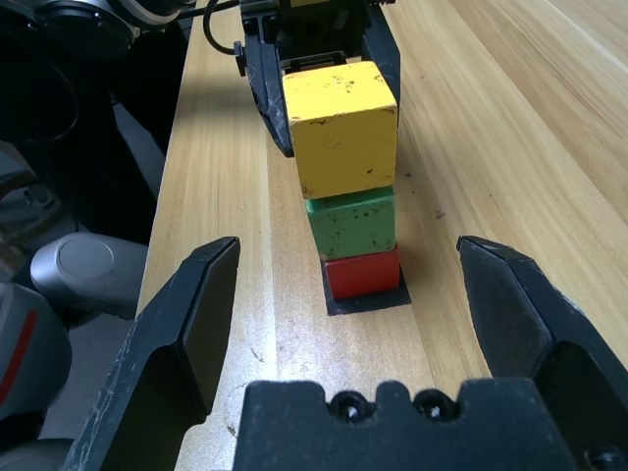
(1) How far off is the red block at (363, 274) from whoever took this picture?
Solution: The range from the camera to the red block at (363, 274) is 212 millimetres.
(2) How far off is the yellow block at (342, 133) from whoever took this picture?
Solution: The range from the camera to the yellow block at (342, 133) is 145 millimetres.
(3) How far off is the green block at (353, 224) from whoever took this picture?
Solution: The range from the camera to the green block at (353, 224) is 180 millimetres.
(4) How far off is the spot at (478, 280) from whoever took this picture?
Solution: The range from the camera to the spot at (478, 280) is 107 millimetres.
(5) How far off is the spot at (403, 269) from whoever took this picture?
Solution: The range from the camera to the spot at (403, 269) is 236 millimetres.
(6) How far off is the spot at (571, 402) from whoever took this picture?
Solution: The range from the camera to the spot at (571, 402) is 75 millimetres.
